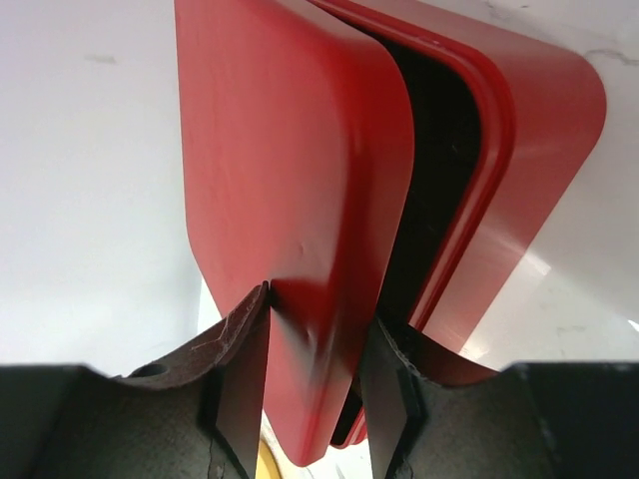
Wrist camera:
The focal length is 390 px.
**Is pixel [456, 20] farther from the camera than pixel [498, 307], or is it the other way around?**
pixel [498, 307]

**Given pixel [223, 293] and pixel [333, 404], return the one closer to the camera.**
pixel [333, 404]

**Which is farther away in this picture, pixel [454, 334] or pixel [500, 153]?**
pixel [454, 334]

**If I'm looking through this camera, how far away is pixel [529, 265]? (in centimetres) A rough figure will do. Digits only.**
15

**Distance of pixel [223, 293] relative to pixel [454, 334]? (in centimetres) A rough figure will do. Digits only.**
13

**Based on this photo, what's the distance between pixel [498, 307] and pixel [500, 153]? (in centimetres) A rough figure will do. Digits only.**
10

